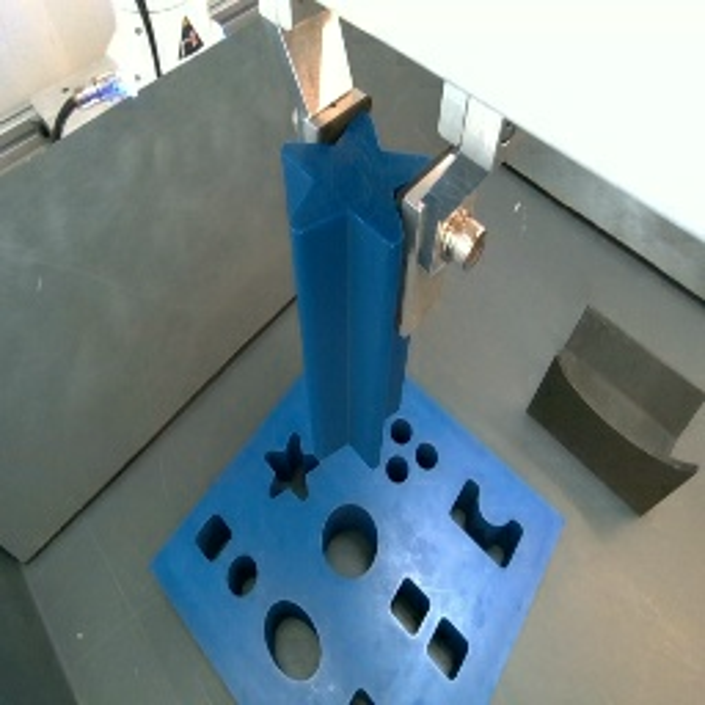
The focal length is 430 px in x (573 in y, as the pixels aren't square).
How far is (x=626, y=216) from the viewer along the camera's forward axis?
0.555 meters

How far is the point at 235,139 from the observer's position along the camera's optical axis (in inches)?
17.50

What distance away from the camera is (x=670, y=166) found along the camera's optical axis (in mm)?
63

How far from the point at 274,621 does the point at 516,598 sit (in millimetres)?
182

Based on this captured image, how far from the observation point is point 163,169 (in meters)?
0.410

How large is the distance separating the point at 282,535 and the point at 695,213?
1.029 feet

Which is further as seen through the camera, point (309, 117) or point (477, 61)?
point (309, 117)

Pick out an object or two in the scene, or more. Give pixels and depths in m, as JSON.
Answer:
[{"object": "wide blue block", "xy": [417, 549], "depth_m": 0.330}]

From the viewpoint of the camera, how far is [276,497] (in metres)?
0.367

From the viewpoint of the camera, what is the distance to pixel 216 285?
1.448 feet

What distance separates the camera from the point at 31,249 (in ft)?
1.180

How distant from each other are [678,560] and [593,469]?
0.276 feet

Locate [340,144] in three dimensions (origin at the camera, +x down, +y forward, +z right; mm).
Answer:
(-48, 131, -1)

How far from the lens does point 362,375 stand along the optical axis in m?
0.148

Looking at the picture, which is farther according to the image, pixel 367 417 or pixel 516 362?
pixel 516 362

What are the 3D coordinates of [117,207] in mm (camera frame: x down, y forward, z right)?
(-101, 391, -207)

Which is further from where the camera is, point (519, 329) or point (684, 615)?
point (519, 329)

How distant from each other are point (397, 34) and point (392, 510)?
29.3 cm
